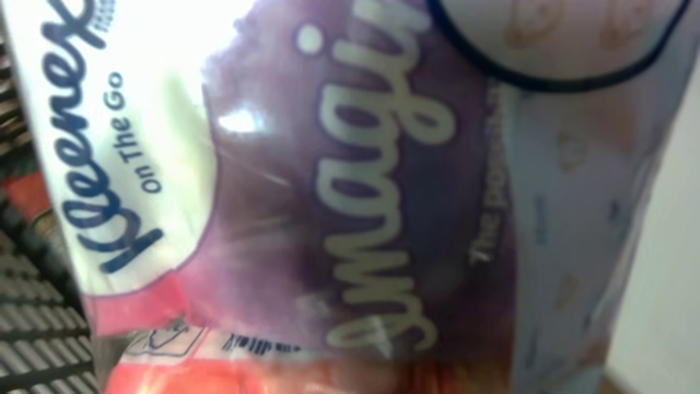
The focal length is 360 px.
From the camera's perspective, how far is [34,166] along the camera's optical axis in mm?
387

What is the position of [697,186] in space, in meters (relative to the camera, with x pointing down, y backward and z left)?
(-0.008, -0.333, -0.332)

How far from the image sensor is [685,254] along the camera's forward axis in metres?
0.370

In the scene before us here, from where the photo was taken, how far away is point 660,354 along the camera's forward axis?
1.518 ft

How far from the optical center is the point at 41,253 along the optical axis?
364 millimetres

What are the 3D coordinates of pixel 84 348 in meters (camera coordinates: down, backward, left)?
(0.132, -0.303, 0.226)

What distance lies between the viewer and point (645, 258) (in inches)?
15.87

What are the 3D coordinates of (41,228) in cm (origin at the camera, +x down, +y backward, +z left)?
(3.4, -36.6, 31.9)

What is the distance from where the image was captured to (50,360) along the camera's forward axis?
253mm

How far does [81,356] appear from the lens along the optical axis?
0.289m

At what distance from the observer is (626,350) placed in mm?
499

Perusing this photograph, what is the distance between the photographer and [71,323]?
32.0cm
